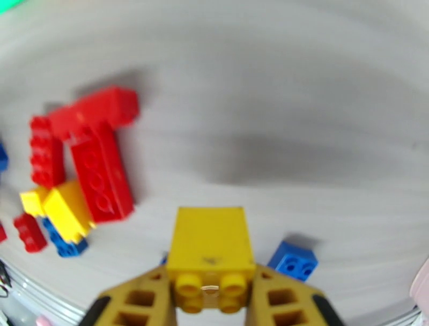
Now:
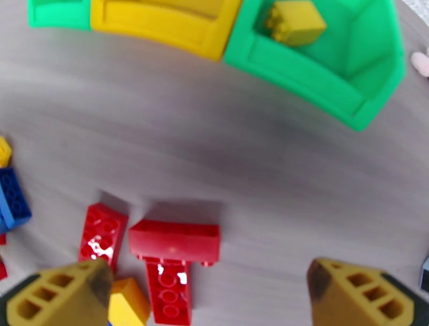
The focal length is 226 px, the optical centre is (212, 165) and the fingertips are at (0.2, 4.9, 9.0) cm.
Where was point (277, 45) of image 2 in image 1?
out of view
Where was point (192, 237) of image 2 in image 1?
[94, 97]
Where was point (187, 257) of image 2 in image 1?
[94, 119]
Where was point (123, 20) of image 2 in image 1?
out of view
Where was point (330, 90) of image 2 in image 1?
out of view
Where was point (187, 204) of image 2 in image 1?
[106, 81]
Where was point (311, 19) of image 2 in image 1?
out of view
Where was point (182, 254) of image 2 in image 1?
[89, 118]
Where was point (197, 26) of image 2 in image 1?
out of view
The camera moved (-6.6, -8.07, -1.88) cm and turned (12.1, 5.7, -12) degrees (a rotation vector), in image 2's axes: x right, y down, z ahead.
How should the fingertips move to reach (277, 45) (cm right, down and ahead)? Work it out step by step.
Same point in image 1: out of view, so can't triangulate
Depth ≈ 12.4 cm
Right of the camera ≈ 4.2 cm
Down from the camera ≈ -7.7 cm
From the fingertips = (right, down, depth) − fingertips = (4.2, -7.7, 12.4) − (0.2, 4.9, 9.0) = (4.0, -12.6, 3.4) cm
Would closing now pinch that exact spot? no
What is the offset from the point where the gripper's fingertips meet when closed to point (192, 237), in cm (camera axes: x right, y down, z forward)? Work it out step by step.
Same point in image 1: (94, 97)
Lens distortion: too large to triangulate
Depth ≈ 14.2 cm
Right of the camera ≈ -1.3 cm
Down from the camera ≈ 4.8 cm
From the fingertips = (right, down, depth) − fingertips = (-1.3, 4.8, 14.2) − (0.2, 4.9, 9.0) = (-1.5, -0.1, 5.2) cm
Would closing now pinch that exact spot? no
